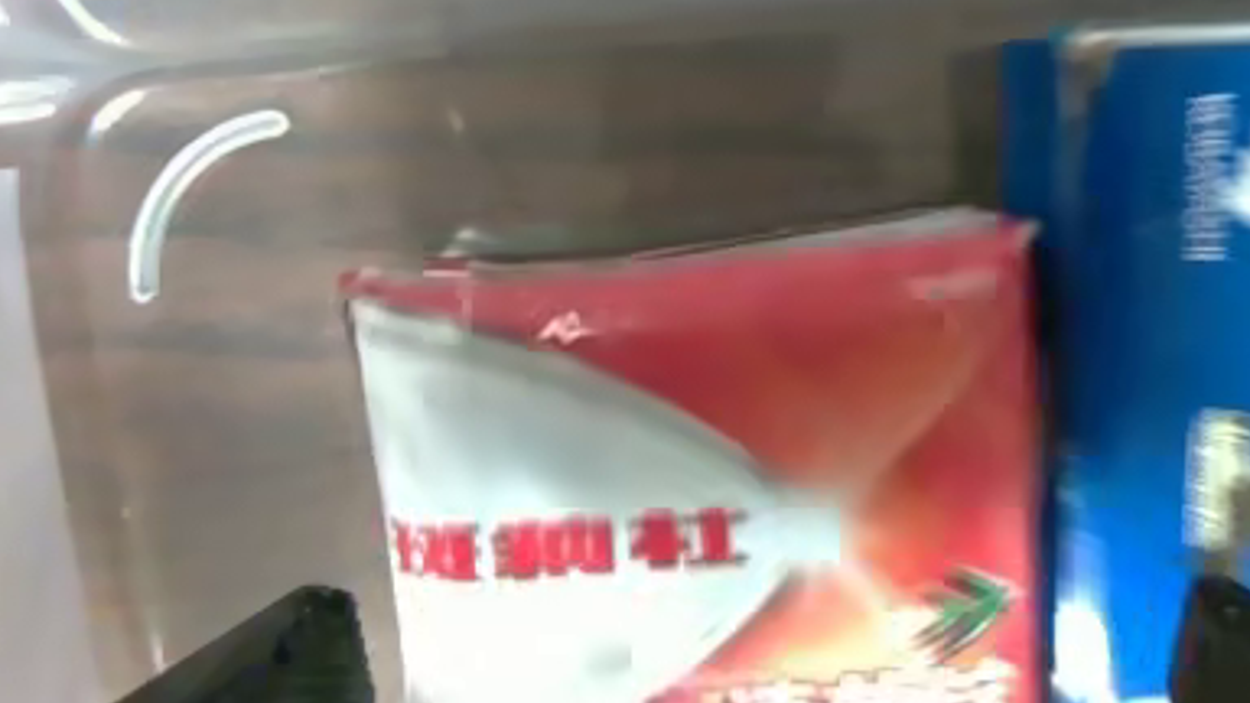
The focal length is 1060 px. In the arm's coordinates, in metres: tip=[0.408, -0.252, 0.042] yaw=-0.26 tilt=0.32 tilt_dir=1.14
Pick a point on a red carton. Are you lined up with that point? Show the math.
Red carton: at (711, 437)
Spot straight below the gripper: (731, 595)
Offset right in the image ~ -0.002 m
Offset up in the image ~ 0.016 m
Image right, in the arm's axes = (cos(yaw), sin(yaw)) = (cos(-0.26), sin(-0.26)) = (0.966, -0.257)
Image up, in the arm's axes = (-sin(yaw), cos(yaw)) = (0.257, 0.966)
Move = offset right * image right + offset up * image up = -0.002 * (0.966, -0.257) + 0.016 * (0.257, 0.966) = (0.002, 0.016) m
Target = tip + move = (0.408, -0.252) + (0.002, 0.016) = (0.410, -0.236) m
Length of the move = sqrt(0.002**2 + 0.016**2) = 0.016 m
Lined up (within 0.02 m)? 0.016 < 0.02, so yes
